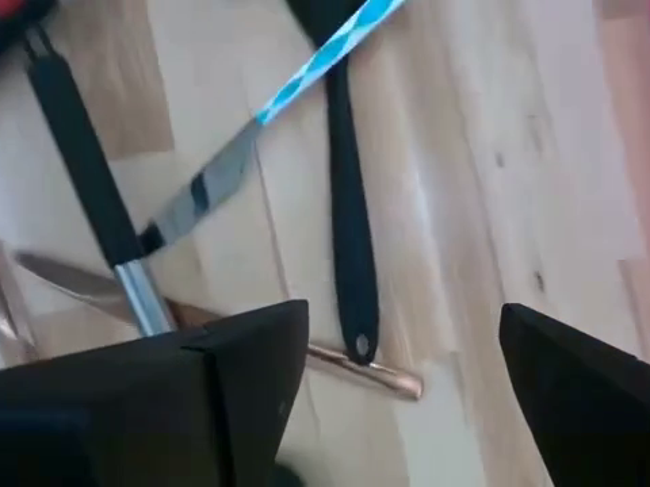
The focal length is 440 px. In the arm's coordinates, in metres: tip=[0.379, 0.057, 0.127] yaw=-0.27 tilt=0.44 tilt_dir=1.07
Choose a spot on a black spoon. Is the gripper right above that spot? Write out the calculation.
Black spoon: pixel (359, 279)
Where the gripper would land: (357, 295)
Error right in the image ≈ 0.002 m
Error up in the image ≈ 0.009 m
Image right, in the arm's axes = (cos(yaw), sin(yaw)) = (cos(-0.27), sin(-0.27)) = (0.964, -0.267)
Image up, in the arm's axes = (-sin(yaw), cos(yaw)) = (0.267, 0.964)
Move = error right * image right + error up * image up = 0.002 * (0.964, -0.267) + 0.009 * (0.267, 0.964) = (0.004, 0.008) m
Goal = tip + move = (0.379, 0.057) + (0.004, 0.008) = (0.383, 0.065) m
Length of the move = sqrt(0.004^2 + 0.008^2) = 0.009 m
Lined up (within 0.02 m)? 0.009 < 0.02, so yes
